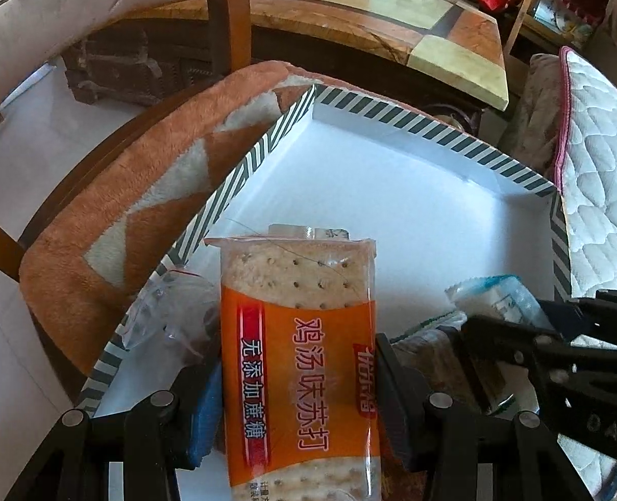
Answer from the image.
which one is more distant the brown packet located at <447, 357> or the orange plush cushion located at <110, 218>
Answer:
the orange plush cushion
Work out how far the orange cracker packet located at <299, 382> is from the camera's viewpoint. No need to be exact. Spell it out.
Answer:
ninety-six millimetres
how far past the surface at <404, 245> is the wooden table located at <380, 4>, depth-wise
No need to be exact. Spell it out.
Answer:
three hundred thirty-four millimetres
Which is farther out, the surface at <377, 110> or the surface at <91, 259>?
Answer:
the surface at <377, 110>
